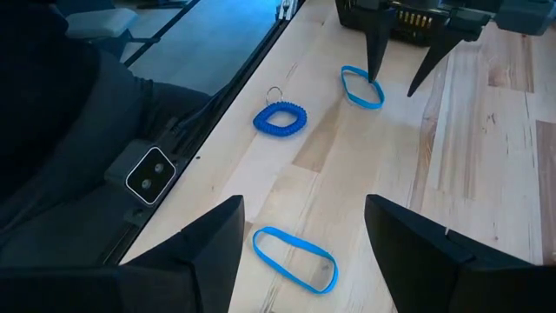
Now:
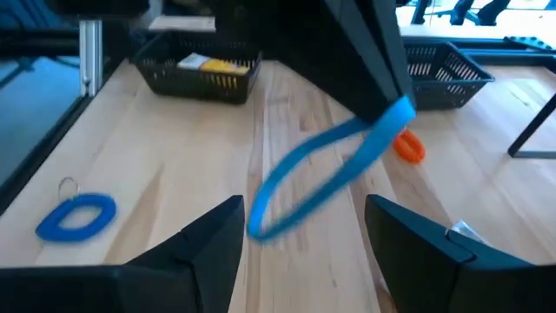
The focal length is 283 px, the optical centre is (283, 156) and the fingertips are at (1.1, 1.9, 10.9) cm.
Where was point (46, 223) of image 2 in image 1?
[259, 117]
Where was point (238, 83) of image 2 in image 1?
[432, 23]
